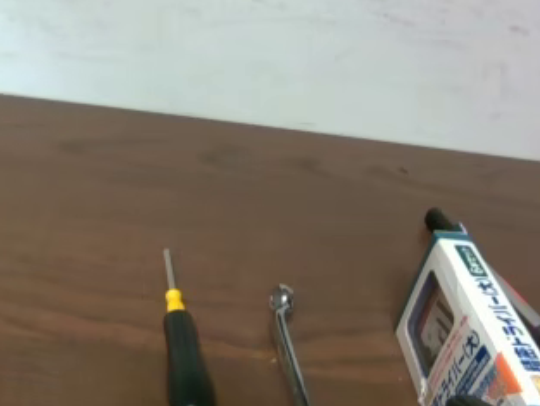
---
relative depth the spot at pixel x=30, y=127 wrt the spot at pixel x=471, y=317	23.6 cm
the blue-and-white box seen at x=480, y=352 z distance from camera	27.9 cm
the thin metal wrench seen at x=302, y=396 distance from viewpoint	31.2 cm
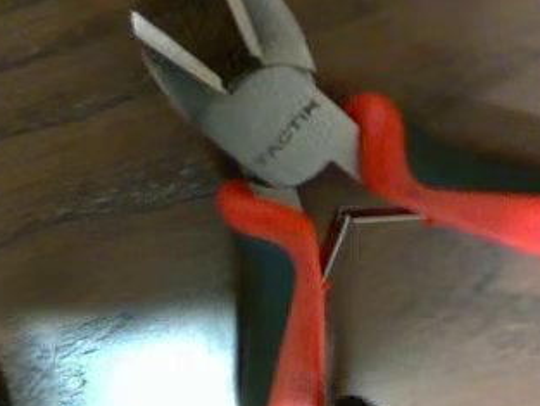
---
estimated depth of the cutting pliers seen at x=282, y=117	7.1 cm
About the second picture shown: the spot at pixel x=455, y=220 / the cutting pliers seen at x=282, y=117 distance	2.7 cm
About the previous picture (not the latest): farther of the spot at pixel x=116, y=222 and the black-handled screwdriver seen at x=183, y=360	The spot at pixel x=116, y=222
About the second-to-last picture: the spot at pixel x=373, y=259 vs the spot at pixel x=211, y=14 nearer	The spot at pixel x=373, y=259
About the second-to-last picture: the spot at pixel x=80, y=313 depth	33.2 cm
